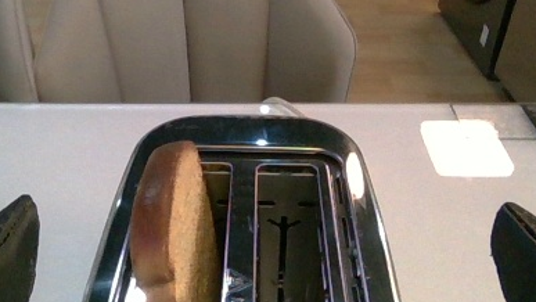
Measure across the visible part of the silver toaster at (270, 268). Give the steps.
Physical size: about 14.8 cm
Endpoints: (93, 268), (391, 268)
Apparent size = 391 - 93 = 298 px
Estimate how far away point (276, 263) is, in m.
0.384
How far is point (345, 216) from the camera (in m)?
0.303
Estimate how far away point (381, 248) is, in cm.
27.9
